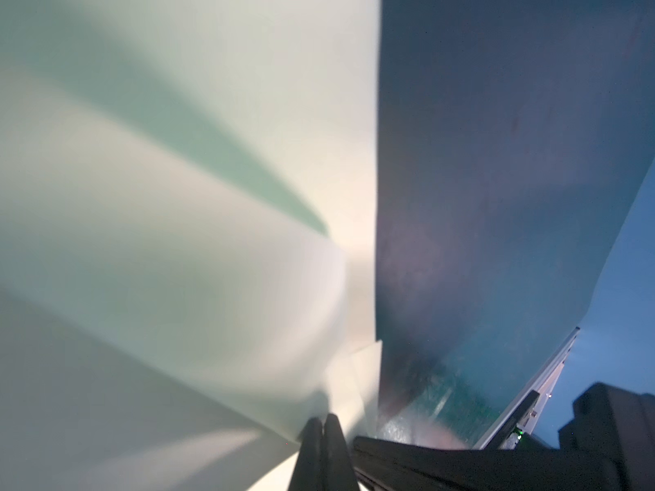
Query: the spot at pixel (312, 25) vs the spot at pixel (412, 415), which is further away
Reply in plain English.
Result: Given the spot at pixel (312, 25) and the spot at pixel (412, 415), the farther one from the lens is the spot at pixel (412, 415).
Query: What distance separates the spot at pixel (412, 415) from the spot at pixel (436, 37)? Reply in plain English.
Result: Between the spot at pixel (412, 415) and the spot at pixel (436, 37), the distance is 15.7cm.
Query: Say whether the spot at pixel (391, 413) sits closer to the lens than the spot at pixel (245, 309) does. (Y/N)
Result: N.
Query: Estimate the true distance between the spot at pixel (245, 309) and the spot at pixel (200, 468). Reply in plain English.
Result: In the real scene, the spot at pixel (245, 309) and the spot at pixel (200, 468) are separated by 4.3cm, point to point.
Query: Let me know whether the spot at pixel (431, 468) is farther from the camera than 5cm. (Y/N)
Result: Y.
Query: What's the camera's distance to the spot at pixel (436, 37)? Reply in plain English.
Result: The distance between the lens and the spot at pixel (436, 37) is 6.6cm.
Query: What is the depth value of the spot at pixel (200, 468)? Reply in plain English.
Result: The range from the camera to the spot at pixel (200, 468) is 6.9cm.
